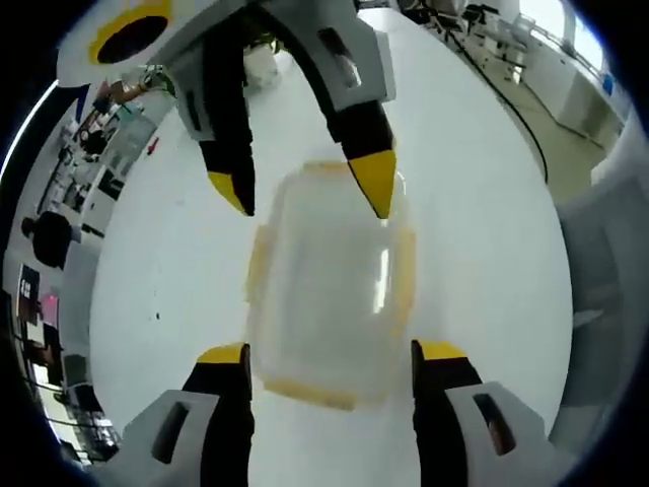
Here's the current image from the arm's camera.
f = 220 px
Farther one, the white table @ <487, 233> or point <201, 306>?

In terms of distance to the camera, between the white table @ <487, 233> and point <201, 306> the larger belongs to point <201, 306>.

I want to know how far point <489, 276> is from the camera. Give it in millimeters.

The range from the camera to point <489, 276> is 167 mm.

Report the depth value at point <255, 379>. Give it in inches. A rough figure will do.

The camera sees point <255, 379> at a depth of 7 in.

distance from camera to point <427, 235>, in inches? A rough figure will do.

Along the camera's viewing axis, point <427, 235> is 8 in out.

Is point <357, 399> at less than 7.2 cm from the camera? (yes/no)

no

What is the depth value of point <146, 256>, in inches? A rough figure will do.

Point <146, 256> sits 12 in from the camera.

